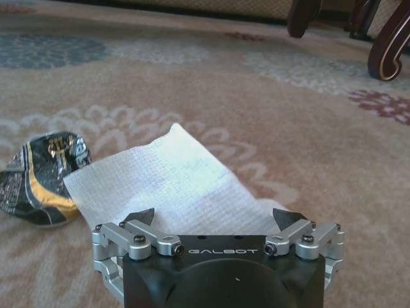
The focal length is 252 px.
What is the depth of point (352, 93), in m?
0.638
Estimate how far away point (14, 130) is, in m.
0.347
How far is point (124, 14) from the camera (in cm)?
141.1
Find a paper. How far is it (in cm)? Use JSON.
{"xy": [174, 179], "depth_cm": 22.8}
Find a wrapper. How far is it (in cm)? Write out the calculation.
Position in the image: (38, 176)
Edges: (31, 222), (53, 133)
Span in pixels = √((53 - 31)² + (222 - 133)²) = 92 px
Actual span ≈ 9.1 cm
Depth = focal length × actual span / span in pixels = 252 × 9.1 / 92 = 24.9 cm
